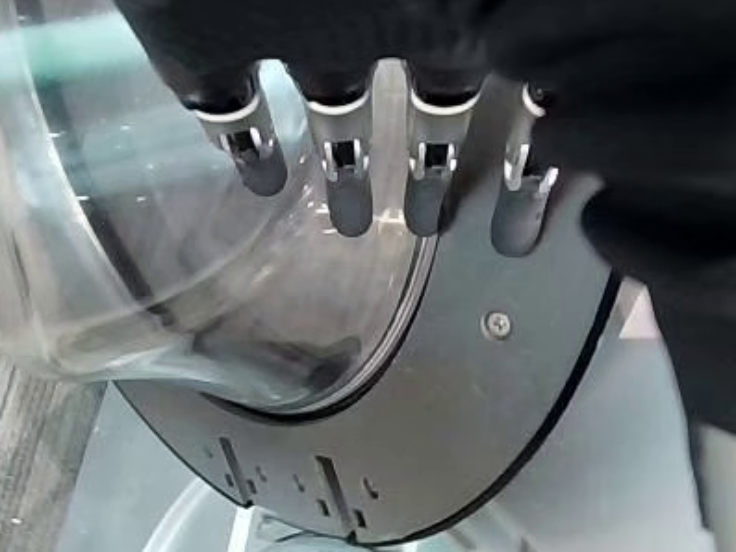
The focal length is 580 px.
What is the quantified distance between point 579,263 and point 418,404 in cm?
9.1

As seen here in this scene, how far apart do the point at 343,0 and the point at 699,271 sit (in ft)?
0.186

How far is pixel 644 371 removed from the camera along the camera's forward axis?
22.2cm

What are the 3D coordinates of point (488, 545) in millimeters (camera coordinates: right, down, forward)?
(53, 118, 245)

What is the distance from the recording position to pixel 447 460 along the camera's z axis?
0.735 ft

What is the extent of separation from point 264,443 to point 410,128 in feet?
0.715

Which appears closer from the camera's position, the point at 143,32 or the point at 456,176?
the point at 143,32

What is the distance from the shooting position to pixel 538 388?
18.6 centimetres

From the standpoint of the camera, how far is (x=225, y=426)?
1.108 feet

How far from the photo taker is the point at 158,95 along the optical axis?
0.775ft

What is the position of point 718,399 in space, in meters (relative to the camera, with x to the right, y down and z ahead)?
(0.044, 0.015, 0.069)

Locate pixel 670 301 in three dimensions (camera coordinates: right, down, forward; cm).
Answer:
(3.6, 0.3, 6.6)

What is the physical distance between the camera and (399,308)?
0.218 metres

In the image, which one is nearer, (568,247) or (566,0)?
(566,0)

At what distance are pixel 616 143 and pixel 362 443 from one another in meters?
0.216

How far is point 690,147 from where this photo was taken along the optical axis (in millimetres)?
56

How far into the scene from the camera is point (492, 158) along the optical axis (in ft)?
0.572

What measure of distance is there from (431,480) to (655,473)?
0.086m

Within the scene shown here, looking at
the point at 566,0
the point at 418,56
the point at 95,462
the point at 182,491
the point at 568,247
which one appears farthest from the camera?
the point at 95,462

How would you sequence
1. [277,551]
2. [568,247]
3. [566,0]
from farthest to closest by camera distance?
[277,551]
[568,247]
[566,0]

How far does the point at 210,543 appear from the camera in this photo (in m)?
0.454

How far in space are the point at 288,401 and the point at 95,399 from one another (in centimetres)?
49.1
